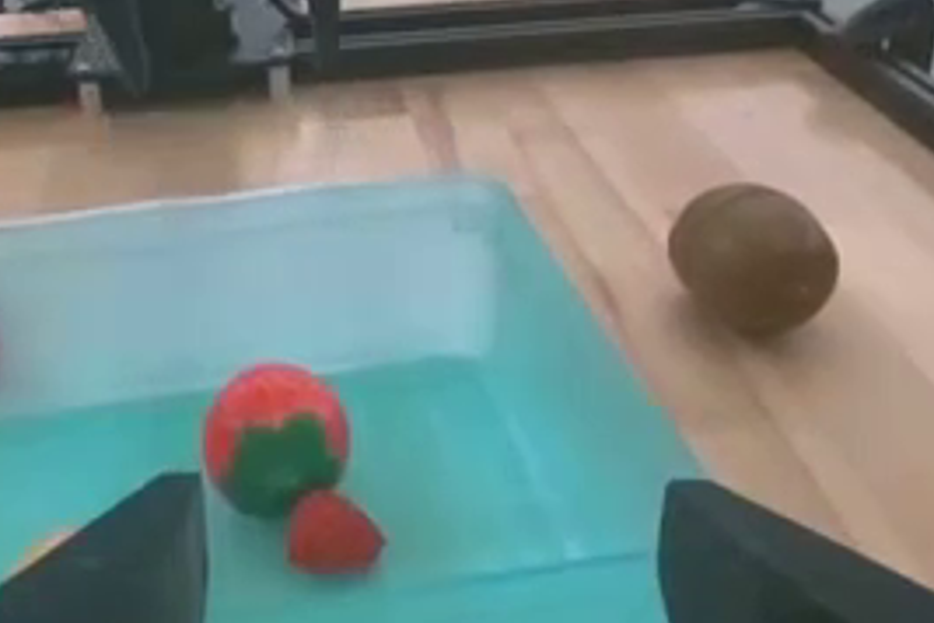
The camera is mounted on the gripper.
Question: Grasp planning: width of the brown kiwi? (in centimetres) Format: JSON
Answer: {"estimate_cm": 5.2}

